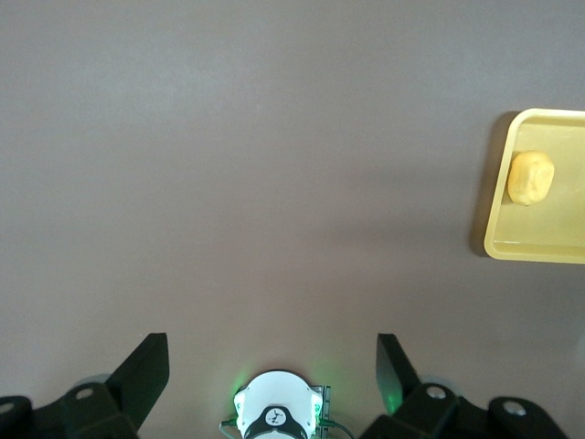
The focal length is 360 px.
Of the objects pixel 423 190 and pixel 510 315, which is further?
pixel 510 315

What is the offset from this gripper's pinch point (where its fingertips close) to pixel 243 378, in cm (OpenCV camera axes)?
(-9.8, 26.3, 57.8)

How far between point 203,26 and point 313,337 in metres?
0.594

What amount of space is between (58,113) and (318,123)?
0.446m

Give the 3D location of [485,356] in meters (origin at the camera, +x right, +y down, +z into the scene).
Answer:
(0.386, 0.269, 0.712)

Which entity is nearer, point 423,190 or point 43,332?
point 423,190

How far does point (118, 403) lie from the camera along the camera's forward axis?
111 mm

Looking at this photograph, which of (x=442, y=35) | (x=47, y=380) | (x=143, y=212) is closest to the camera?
(x=442, y=35)

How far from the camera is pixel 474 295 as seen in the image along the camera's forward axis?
0.676 meters

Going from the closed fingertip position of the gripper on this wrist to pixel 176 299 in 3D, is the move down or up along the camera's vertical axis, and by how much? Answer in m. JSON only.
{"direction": "down", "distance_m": 0.088}

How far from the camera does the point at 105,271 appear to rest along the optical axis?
0.683 meters

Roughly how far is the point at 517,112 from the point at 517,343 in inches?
17.61

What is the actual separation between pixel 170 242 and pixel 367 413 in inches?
21.62

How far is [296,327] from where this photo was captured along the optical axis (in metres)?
0.706

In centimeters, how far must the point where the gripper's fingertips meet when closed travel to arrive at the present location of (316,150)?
48.7

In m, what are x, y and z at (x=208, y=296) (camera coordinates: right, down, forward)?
(-0.169, 0.144, 0.692)

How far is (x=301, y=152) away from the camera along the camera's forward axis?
0.612m

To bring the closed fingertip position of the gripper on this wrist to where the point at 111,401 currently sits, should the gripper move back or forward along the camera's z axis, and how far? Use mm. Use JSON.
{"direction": "back", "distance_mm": 63}

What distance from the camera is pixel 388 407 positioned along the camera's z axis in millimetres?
129

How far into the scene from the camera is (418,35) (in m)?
0.557

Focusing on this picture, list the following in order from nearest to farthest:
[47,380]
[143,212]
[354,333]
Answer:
[143,212] < [354,333] < [47,380]

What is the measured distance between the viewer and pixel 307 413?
0.693 metres

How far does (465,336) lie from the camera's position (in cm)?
70.0

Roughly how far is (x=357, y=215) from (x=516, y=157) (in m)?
0.282

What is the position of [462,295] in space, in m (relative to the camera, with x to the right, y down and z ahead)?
(0.322, 0.139, 0.677)

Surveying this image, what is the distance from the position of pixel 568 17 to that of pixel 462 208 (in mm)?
326

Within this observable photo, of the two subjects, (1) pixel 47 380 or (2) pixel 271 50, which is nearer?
(2) pixel 271 50
